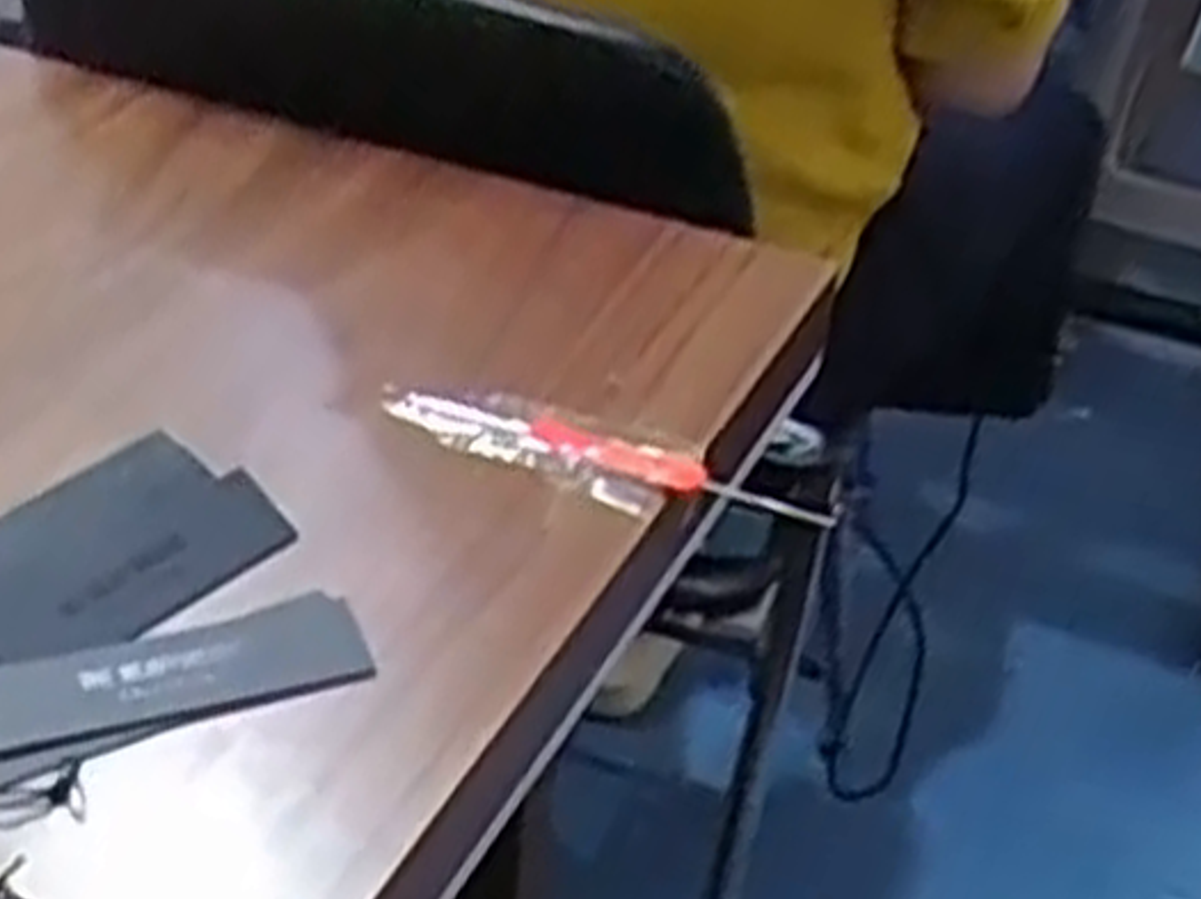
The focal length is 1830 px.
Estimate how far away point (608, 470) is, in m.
0.640
